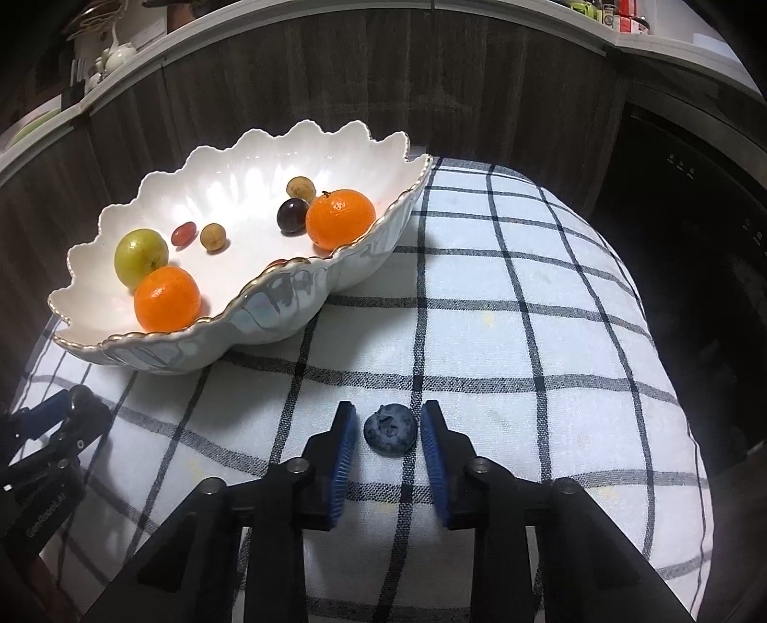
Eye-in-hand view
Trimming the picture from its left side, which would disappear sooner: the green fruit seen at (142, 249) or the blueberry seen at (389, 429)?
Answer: The green fruit
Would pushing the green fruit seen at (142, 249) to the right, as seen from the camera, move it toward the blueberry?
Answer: Yes
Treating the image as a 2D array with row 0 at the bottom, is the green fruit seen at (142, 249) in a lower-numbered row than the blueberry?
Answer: No
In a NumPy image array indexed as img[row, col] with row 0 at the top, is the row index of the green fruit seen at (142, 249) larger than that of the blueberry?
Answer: No
